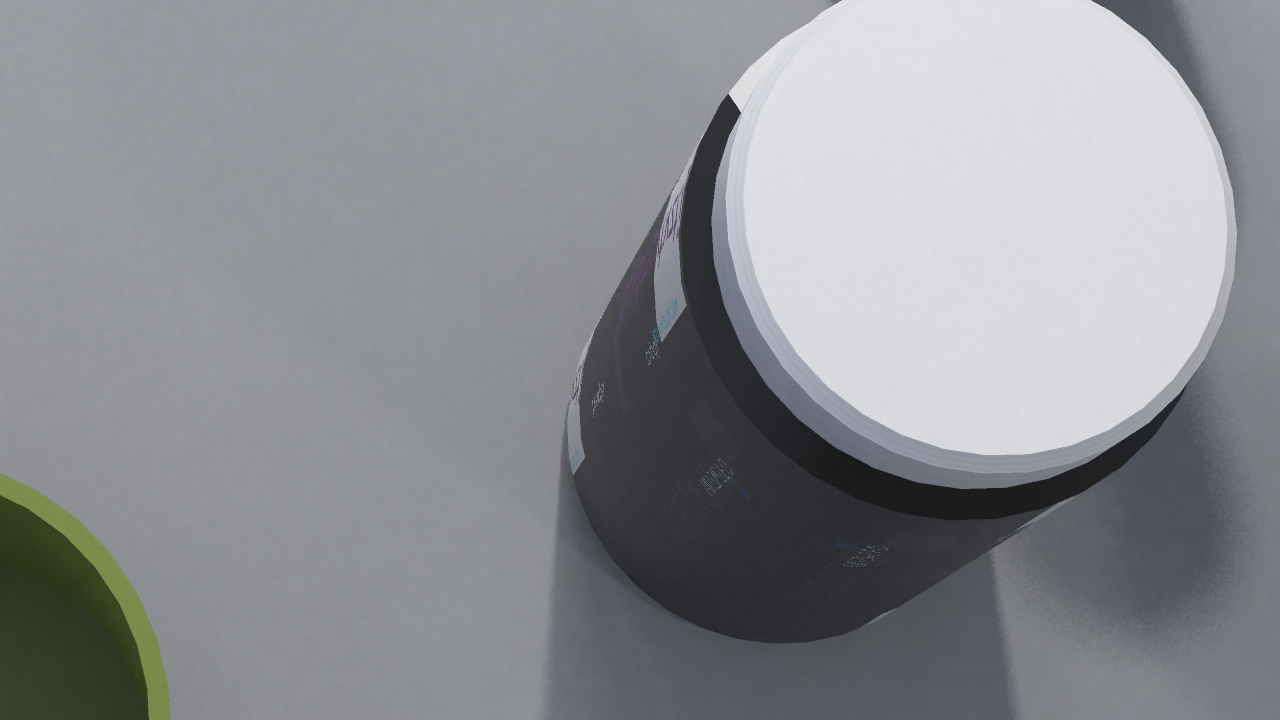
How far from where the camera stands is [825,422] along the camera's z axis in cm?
38.8

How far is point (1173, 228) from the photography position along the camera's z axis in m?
0.394

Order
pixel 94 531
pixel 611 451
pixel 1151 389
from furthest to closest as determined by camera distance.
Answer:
pixel 94 531 → pixel 611 451 → pixel 1151 389

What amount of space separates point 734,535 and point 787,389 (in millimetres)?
67

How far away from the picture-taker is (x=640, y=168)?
1.792ft

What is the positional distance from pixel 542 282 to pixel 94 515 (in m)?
0.089

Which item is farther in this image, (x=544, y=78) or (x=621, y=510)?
(x=544, y=78)

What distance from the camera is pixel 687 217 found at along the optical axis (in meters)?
0.405

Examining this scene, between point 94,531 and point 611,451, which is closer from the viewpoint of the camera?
point 611,451

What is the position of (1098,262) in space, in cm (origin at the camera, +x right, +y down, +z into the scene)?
(6.0, -1.3, 39.2)

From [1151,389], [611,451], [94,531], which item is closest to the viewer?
[1151,389]

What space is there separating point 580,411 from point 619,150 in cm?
6.0

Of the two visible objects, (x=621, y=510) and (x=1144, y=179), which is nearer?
(x=1144, y=179)

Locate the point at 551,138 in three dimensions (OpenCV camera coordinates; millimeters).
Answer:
(-16, -40, 545)

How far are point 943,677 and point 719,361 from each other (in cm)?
15.0

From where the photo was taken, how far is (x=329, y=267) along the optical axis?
53.4 centimetres

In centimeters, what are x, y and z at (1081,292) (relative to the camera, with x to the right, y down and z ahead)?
(5.8, -0.9, 39.1)

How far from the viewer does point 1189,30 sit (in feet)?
1.865

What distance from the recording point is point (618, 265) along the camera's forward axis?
0.542 m

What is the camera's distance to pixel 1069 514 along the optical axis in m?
0.544

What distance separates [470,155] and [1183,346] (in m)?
0.186

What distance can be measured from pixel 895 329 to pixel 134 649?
13.8cm

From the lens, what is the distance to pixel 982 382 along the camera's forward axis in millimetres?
386
